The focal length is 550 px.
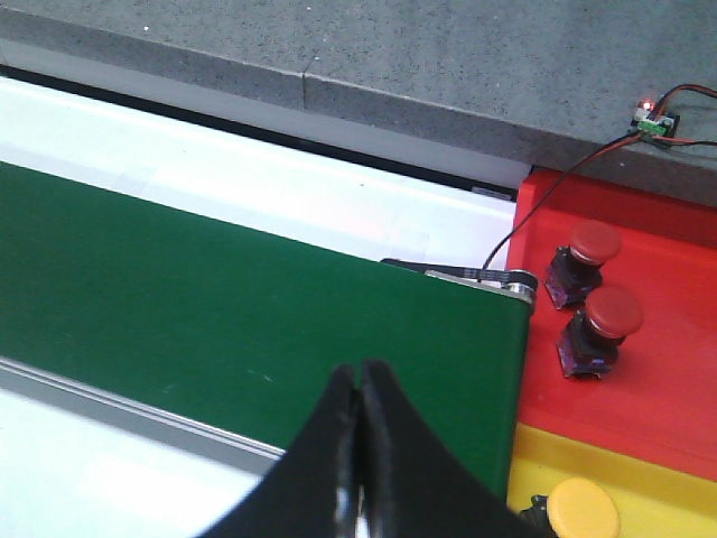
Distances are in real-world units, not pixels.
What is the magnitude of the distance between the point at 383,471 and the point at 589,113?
1.554 feet

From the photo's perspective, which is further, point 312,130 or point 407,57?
point 312,130

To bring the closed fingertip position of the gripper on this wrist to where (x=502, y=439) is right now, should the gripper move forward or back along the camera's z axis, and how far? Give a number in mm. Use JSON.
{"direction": "forward", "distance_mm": 210}

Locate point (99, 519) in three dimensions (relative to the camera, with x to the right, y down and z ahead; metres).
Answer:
(-0.163, 0.168, 0.356)

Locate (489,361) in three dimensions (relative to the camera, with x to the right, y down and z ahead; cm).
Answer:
(8.7, 6.8, 35.6)

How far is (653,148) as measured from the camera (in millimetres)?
451

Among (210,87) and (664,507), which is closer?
(664,507)

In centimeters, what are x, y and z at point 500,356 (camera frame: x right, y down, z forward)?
(9.4, 6.5, 35.9)

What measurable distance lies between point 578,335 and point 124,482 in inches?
13.04

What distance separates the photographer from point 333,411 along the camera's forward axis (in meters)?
0.090

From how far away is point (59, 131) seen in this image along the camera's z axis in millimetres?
579

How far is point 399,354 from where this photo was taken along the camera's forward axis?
35.7cm

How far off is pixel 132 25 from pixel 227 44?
3.87 inches

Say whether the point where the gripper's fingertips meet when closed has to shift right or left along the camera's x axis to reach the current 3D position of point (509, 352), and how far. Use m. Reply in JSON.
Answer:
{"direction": "right", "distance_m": 0.098}

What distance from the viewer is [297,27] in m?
0.542

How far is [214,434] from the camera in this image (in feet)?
1.078

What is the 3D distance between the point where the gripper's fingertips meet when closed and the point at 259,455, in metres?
0.238

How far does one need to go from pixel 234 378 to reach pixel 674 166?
0.379 meters

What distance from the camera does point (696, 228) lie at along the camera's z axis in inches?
19.59

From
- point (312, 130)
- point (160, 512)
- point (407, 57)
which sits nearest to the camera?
point (160, 512)

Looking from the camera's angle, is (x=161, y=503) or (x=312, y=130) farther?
(x=312, y=130)

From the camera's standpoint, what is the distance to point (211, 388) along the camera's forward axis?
0.339 m

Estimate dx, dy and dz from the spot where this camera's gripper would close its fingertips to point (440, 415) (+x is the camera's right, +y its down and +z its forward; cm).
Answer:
(4.9, 6.4, 21.8)

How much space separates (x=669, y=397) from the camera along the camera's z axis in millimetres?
419

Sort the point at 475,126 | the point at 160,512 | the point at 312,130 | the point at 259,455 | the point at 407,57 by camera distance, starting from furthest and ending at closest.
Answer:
the point at 312,130, the point at 407,57, the point at 475,126, the point at 160,512, the point at 259,455

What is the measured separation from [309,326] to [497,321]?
12.7 cm

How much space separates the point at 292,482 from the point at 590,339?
368 mm
